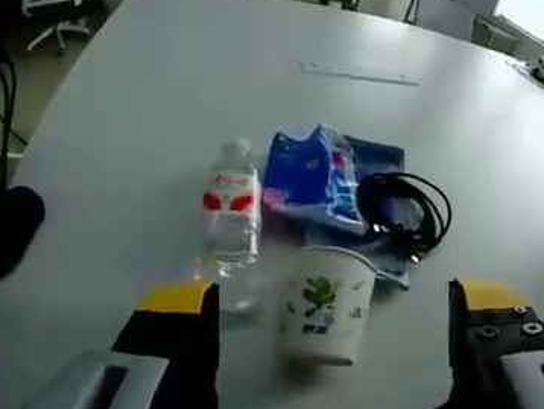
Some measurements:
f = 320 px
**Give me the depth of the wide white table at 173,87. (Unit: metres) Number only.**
0.460

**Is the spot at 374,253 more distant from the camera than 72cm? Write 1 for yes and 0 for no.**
0

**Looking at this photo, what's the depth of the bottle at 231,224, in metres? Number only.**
0.257

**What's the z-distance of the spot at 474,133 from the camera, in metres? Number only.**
0.541

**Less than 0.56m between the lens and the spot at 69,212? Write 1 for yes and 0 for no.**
1

